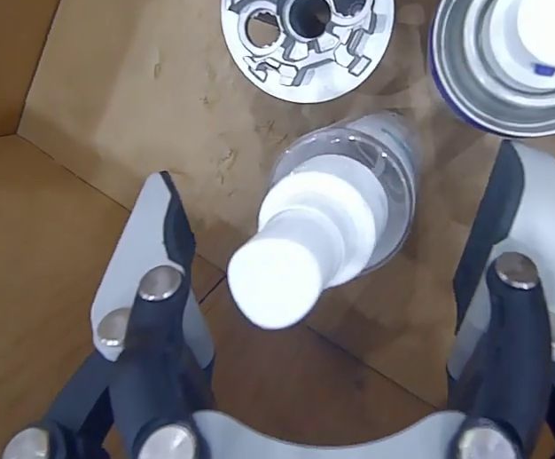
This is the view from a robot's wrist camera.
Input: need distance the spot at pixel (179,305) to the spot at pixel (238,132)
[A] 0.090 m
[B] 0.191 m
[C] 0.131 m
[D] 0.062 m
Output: C
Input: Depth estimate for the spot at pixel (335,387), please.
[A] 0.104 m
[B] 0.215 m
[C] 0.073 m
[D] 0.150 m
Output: B
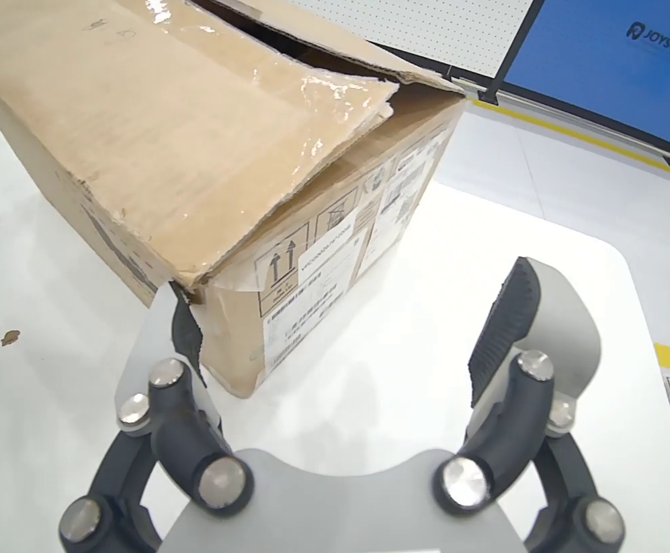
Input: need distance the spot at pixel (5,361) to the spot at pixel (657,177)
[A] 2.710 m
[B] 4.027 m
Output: A
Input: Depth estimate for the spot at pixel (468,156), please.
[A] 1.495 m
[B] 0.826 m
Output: A
